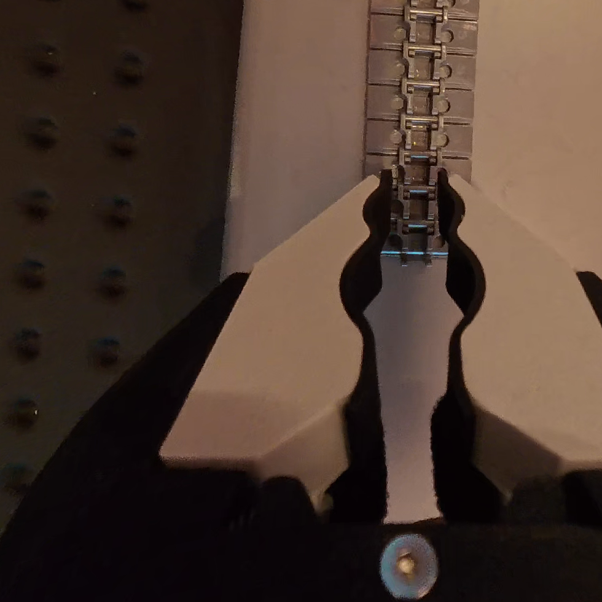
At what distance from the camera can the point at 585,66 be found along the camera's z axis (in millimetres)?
153

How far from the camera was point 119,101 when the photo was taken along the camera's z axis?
15.8 centimetres

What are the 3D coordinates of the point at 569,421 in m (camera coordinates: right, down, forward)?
(0.037, 0.017, 0.064)

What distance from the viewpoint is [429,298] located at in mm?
180

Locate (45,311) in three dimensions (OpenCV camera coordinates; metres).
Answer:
(-0.075, 0.001, 0.176)

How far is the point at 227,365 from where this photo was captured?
0.08 meters

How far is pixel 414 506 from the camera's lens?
0.20m

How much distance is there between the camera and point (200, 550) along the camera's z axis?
59 millimetres

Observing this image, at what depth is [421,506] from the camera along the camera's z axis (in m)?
0.20

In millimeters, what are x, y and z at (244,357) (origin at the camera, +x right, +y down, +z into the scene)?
(-8, 8, 82)

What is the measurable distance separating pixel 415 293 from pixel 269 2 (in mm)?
115

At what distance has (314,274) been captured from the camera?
9.6cm

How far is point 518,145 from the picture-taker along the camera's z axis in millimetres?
163
